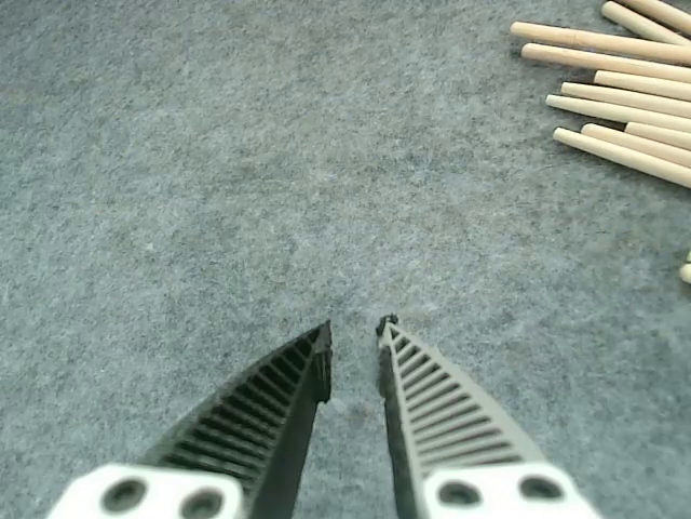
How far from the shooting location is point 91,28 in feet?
1.048

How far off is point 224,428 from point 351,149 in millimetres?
145

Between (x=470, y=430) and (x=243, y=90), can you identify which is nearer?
(x=470, y=430)

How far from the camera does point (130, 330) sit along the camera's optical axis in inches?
8.29

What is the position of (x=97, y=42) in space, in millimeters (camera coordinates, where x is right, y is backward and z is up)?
(-157, -310, 136)

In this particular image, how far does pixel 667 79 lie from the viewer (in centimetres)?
17.1

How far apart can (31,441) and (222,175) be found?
139 mm

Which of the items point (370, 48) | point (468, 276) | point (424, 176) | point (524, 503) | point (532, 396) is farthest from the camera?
point (370, 48)

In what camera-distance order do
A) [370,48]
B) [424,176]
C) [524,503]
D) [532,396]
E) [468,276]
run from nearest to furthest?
[524,503]
[532,396]
[468,276]
[424,176]
[370,48]

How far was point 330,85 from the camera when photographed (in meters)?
0.228

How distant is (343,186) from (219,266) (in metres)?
0.063

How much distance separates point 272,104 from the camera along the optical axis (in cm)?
23.6

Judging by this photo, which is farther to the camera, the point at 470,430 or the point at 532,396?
the point at 532,396

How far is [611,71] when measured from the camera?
0.590ft

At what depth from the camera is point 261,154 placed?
22.6 centimetres

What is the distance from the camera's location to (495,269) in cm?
16.9

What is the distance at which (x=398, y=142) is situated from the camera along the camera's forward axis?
7.98 inches

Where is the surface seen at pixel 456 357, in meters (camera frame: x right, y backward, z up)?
(0.037, -0.161, -0.033)

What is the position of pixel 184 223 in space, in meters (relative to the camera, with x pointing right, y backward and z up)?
(-0.074, -0.224, 0.016)

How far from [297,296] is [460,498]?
0.400 feet

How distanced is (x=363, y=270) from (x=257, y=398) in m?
0.092

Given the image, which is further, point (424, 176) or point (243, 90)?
point (243, 90)

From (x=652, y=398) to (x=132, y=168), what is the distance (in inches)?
9.54
